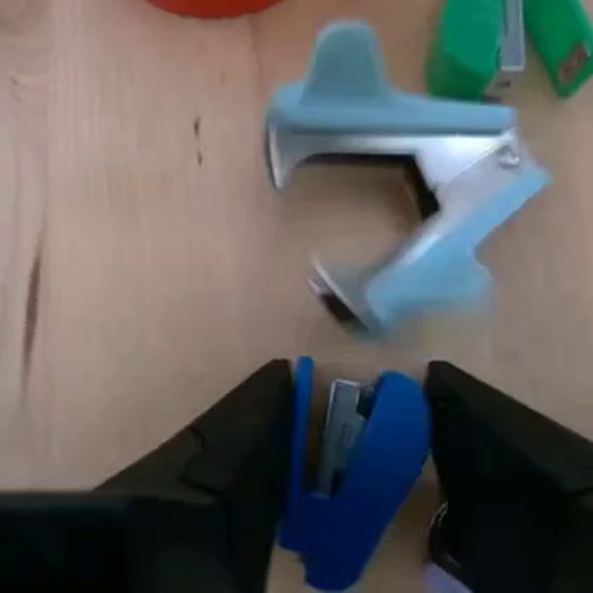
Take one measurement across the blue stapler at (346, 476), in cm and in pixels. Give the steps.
Actual span ≈ 2.1 cm
Edge pixels: (290, 471), (412, 483)
Span in pixels = √((412 - 290)² + (483 - 471)²) = 123 px
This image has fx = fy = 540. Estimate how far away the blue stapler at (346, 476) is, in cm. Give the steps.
Depth = focal length · actual span / span in pixels = 540 · 2.1 / 123 = 9.2 cm
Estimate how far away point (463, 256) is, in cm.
9.1
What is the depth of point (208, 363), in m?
0.107
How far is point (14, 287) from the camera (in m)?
0.110
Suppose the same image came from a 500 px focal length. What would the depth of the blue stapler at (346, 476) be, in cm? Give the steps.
Depth = focal length · actual span / span in pixels = 500 · 2.1 / 123 = 8.5 cm
